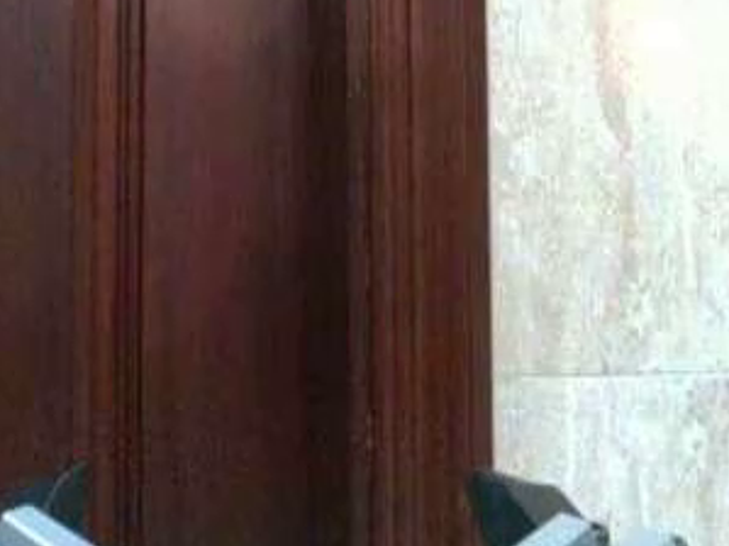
Estimate depth: the spot at column 676, row 459. [m]
Answer:
Roughly 0.493 m
In this picture, how far from the camera is the spot at column 357, row 266 (m)?
Answer:
Roughly 0.451 m
I'd like the distance from the camera to the spot at column 288, row 515. [m]
Answer:
Roughly 0.534 m
Can you tell how far the spot at column 266, row 181 is from the camera (m)?
Answer:
Roughly 0.534 m
How far into the scene is the spot at column 230, row 403, counting from the camera (m)?
Answer:
Roughly 0.526 m
